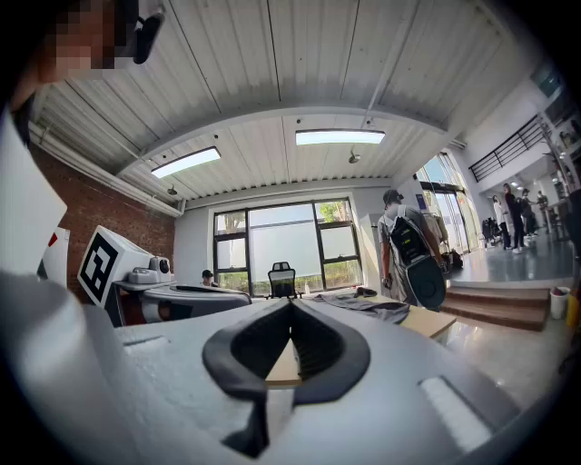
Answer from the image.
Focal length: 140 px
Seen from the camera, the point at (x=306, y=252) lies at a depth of 10.2 ft.
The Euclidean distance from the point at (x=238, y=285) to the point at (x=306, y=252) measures 5.9 ft.
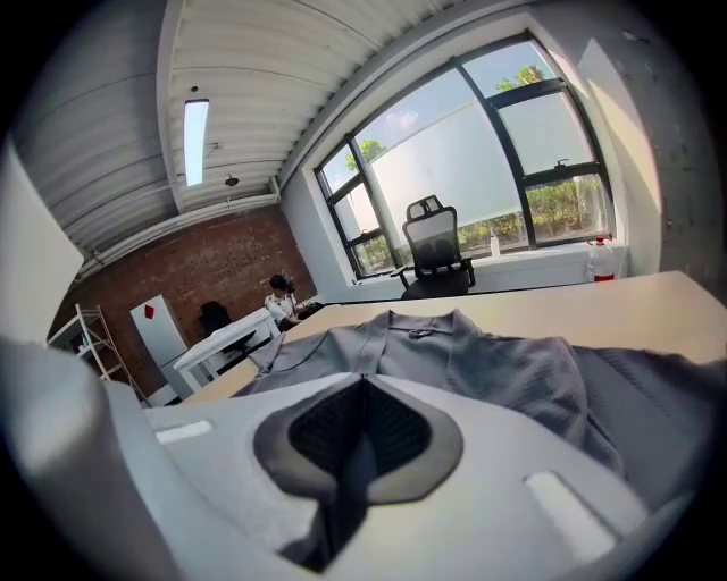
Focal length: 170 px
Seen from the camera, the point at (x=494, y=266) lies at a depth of 4.6 ft.
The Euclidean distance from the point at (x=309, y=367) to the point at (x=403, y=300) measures 3.5 ft.
